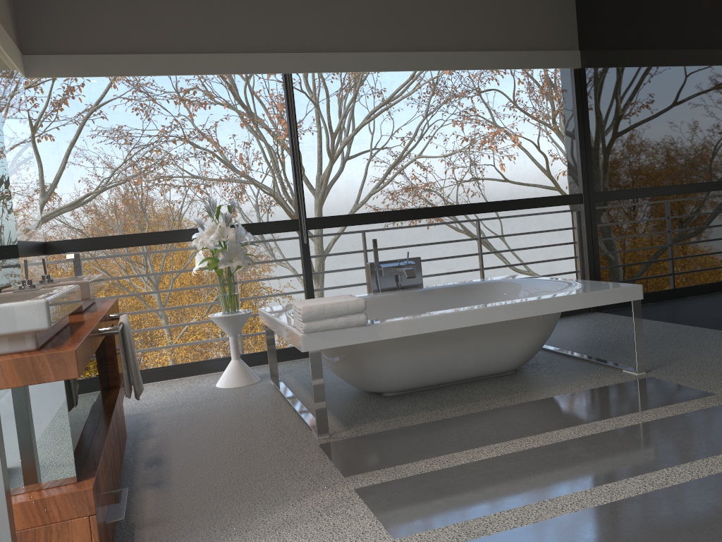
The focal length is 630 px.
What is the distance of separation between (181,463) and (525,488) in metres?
1.51

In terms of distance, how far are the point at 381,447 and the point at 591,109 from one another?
3.96m

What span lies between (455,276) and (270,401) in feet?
11.6

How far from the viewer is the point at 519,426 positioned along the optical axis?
2.85 m

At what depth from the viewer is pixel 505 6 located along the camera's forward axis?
17.3ft

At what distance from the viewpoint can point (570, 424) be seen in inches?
111

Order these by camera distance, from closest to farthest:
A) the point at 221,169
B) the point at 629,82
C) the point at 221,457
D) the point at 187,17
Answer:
the point at 221,457 → the point at 187,17 → the point at 629,82 → the point at 221,169

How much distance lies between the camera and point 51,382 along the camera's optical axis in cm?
181

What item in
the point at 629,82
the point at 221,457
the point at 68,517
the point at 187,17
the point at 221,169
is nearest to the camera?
the point at 68,517

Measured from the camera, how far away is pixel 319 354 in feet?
9.61

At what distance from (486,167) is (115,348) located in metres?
5.01

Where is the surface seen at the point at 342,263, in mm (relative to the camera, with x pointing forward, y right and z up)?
(6423, -192, 12)

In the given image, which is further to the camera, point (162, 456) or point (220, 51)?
point (220, 51)

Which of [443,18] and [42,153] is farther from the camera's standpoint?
[42,153]

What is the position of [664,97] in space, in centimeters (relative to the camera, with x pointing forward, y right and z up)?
(467, 227, 125)

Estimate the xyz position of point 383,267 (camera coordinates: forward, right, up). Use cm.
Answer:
(440, 16, -2)

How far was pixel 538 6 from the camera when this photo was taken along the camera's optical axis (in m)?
5.39

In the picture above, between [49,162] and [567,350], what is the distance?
207 inches

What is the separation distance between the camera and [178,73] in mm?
4484

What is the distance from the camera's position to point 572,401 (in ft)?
10.3

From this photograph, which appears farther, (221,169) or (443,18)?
(221,169)

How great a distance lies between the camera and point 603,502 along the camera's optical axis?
2.05 meters

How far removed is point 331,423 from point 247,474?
658mm
